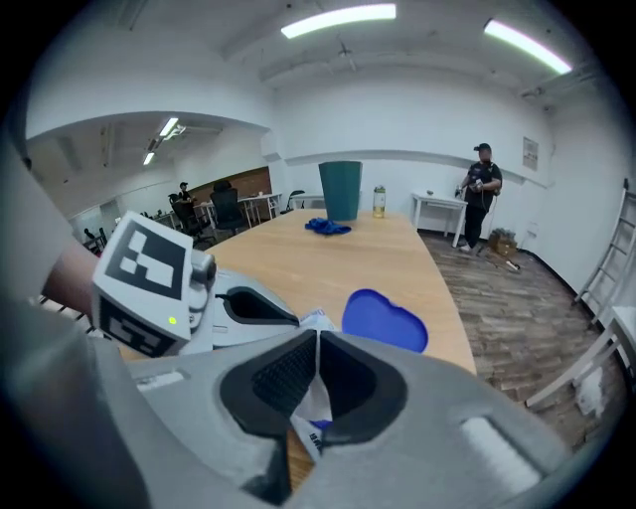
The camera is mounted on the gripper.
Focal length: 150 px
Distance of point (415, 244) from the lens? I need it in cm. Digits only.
47
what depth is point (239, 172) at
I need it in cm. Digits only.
330
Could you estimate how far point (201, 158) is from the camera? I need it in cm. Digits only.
350
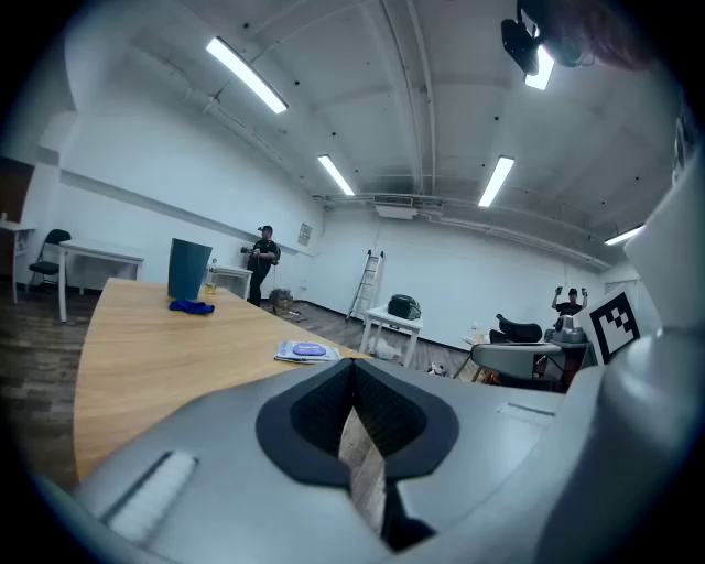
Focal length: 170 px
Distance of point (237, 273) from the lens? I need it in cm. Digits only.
256
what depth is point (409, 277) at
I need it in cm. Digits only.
383
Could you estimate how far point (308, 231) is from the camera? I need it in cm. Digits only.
453
